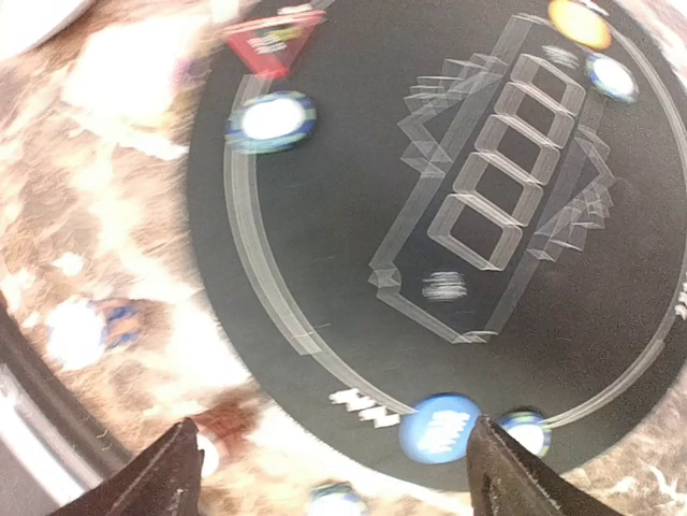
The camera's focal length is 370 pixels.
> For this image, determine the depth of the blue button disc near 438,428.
21.5 cm
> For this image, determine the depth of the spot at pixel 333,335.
22.8 cm
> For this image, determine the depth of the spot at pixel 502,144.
23.1 cm
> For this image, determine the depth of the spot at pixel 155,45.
22.4 cm
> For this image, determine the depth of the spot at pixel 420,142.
23.4 cm
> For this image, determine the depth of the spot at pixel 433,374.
22.2 cm
